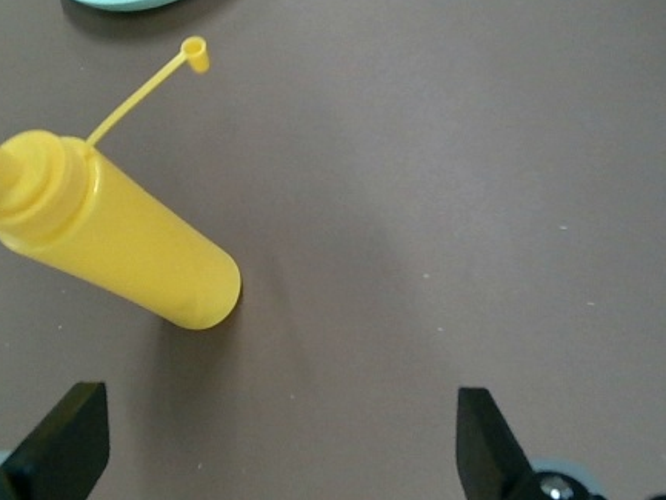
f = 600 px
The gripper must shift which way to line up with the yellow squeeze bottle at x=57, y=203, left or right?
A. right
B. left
B
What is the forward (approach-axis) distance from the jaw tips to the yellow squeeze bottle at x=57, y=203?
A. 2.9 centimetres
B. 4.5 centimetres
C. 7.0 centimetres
B
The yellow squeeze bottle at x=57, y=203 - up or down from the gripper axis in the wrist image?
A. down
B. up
B
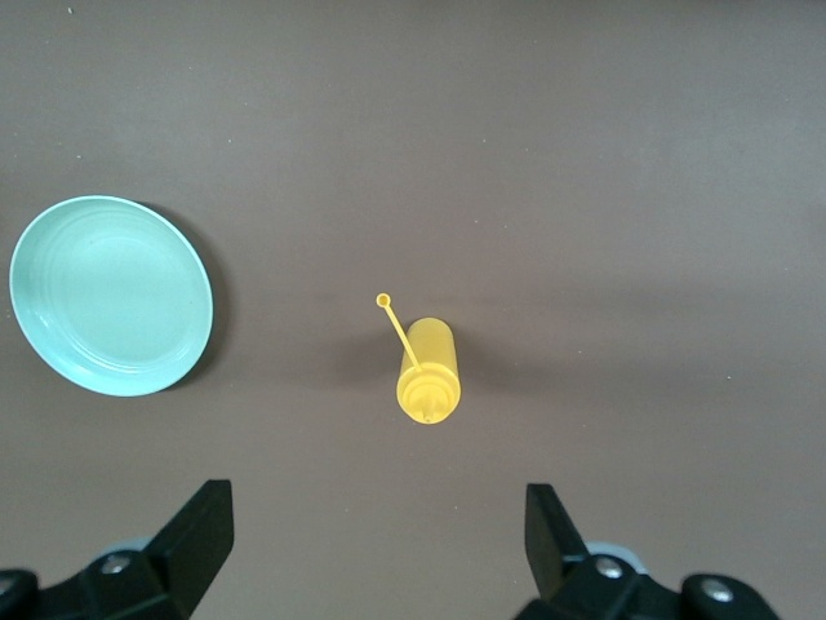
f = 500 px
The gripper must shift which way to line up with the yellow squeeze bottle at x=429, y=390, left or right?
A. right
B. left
A
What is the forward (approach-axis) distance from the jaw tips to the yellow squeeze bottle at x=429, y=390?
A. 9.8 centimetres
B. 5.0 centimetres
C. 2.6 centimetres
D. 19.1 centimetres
D
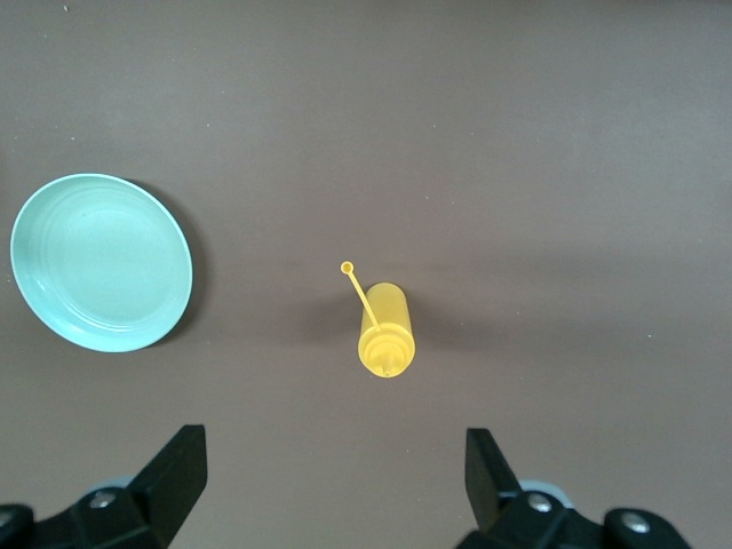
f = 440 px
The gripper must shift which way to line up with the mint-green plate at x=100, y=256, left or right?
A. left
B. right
A
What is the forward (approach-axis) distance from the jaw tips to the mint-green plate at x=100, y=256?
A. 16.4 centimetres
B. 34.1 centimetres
B
